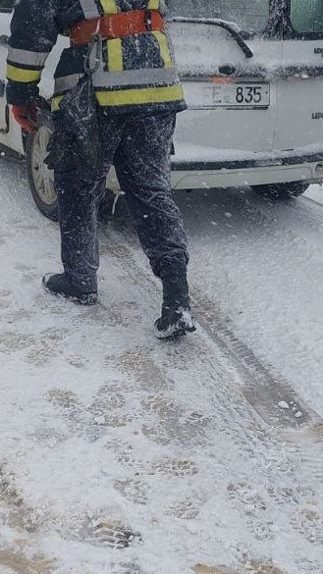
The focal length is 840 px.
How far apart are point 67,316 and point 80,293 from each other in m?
0.14

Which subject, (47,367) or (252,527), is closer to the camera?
(252,527)

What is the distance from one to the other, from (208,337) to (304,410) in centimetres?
68

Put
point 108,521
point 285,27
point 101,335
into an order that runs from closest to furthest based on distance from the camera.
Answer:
point 108,521 < point 101,335 < point 285,27

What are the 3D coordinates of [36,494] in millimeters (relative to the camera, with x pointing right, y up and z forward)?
(-368, -612, 2481)

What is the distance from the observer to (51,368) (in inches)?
127

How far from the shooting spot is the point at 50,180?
4.79 meters

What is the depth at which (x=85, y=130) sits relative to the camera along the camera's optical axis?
342cm

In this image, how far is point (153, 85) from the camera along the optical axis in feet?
11.2

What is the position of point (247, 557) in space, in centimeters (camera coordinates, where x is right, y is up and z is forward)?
(24, -74, 227)

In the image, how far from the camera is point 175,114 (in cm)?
360

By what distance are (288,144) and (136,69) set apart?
61.9 inches

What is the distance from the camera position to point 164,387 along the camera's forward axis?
3.16m

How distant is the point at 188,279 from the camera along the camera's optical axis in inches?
168

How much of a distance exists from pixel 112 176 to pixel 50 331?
1.15 metres

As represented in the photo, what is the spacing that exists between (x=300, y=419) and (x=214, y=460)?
1.43ft

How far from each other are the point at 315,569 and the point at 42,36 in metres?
2.32

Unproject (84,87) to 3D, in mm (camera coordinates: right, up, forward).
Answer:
(-311, 810, 3416)

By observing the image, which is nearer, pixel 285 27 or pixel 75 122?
pixel 75 122

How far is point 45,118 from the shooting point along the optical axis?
4.74 m

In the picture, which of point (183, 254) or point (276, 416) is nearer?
point (276, 416)

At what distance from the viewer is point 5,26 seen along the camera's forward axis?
513 cm

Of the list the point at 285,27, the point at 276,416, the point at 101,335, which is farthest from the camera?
the point at 285,27
